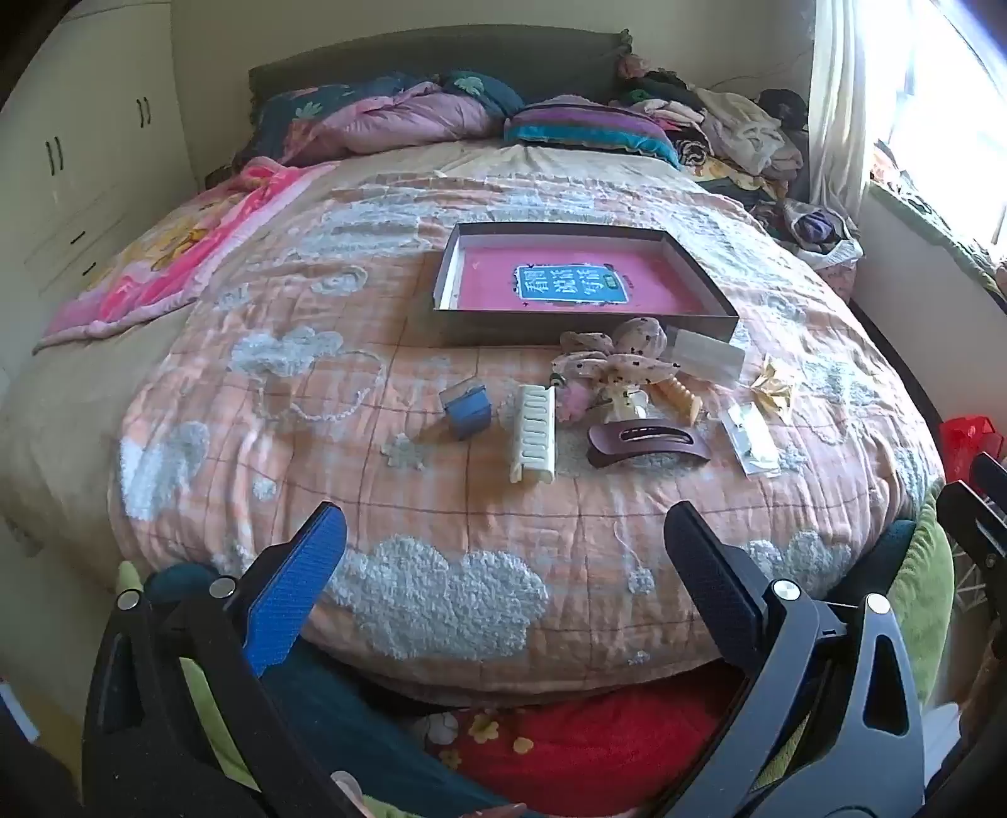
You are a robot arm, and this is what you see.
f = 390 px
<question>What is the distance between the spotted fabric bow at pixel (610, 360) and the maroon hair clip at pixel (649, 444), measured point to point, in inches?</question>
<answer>~2.8 in</answer>
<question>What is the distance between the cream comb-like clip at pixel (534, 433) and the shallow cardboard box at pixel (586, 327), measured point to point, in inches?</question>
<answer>~5.2 in</answer>
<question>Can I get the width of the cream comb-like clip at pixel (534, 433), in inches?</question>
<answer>~1.1 in</answer>
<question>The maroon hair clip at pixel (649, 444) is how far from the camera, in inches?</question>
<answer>~10.5 in</answer>
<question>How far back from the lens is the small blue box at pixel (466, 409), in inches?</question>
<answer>~10.3 in</answer>
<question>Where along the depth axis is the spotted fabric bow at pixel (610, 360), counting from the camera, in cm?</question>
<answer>~29.1 cm</answer>
